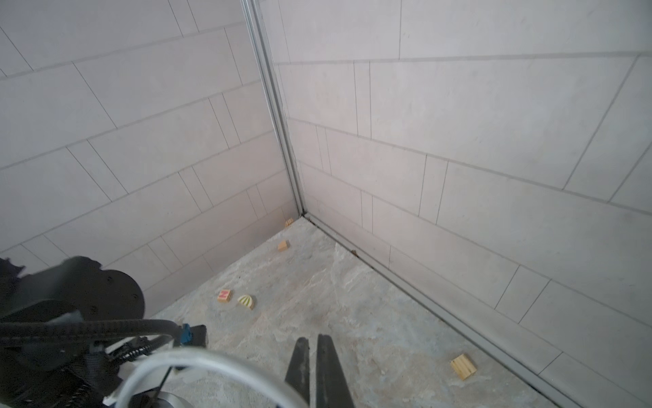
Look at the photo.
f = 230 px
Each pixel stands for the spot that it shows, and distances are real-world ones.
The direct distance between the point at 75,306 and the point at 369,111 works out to 472 millimeters.
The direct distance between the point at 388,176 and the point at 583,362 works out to 409 millimeters.
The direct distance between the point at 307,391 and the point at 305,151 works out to 687 millimeters.
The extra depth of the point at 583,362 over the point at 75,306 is 182 millimeters.
